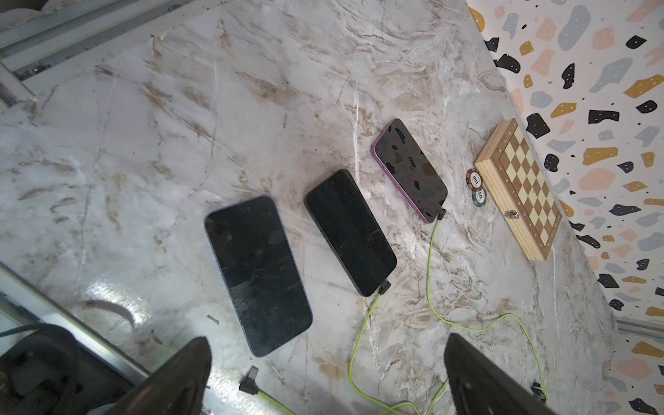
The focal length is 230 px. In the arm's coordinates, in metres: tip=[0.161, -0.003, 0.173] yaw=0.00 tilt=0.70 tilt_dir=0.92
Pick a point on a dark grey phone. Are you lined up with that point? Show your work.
Dark grey phone: at (243, 228)
Going straight down, the gripper lands at: (257, 280)
Error right in the image ~ -0.014 m
Error up in the image ~ 0.049 m
Image right, in the arm's axes = (cos(yaw), sin(yaw)) = (cos(0.00), sin(0.00)) = (1.000, 0.000)
Image up, in the arm's axes = (-sin(yaw), cos(yaw)) = (0.000, 1.000)
Move = error right * image right + error up * image up = -0.014 * (1.000, 0.000) + 0.049 * (0.000, 1.000) = (-0.014, 0.049) m
Target = tip + move = (0.161, -0.003) + (-0.014, 0.049) = (0.147, 0.046) m
Length of the move = sqrt((-0.014)**2 + 0.049**2) = 0.051 m
Lined up (within 0.02 m)? 0.051 >= 0.02, so no
